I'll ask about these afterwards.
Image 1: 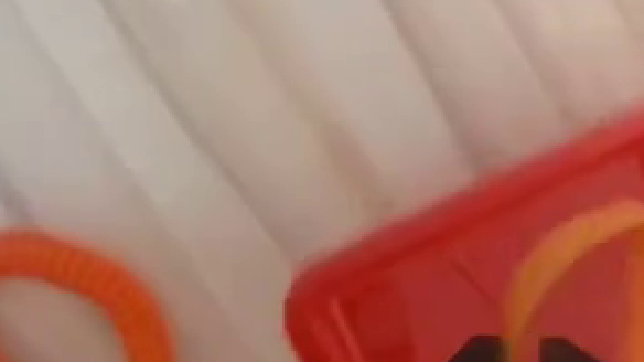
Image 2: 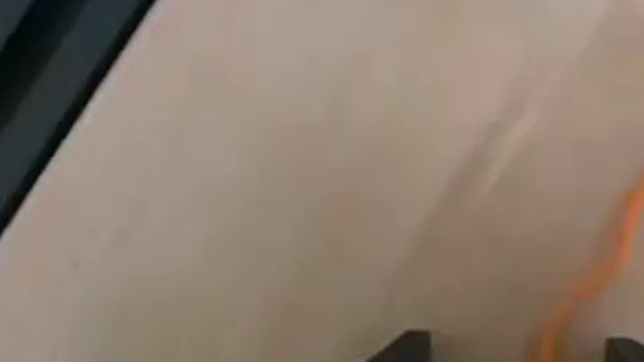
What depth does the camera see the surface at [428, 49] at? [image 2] About 0.10 m
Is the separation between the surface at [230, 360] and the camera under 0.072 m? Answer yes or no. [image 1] No
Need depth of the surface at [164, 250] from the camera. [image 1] About 0.16 m
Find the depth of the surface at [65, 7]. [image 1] About 0.16 m
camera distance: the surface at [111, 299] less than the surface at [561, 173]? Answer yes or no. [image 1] No
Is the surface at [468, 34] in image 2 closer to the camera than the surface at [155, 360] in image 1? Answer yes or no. Yes
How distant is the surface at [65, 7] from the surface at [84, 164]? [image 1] About 0.03 m
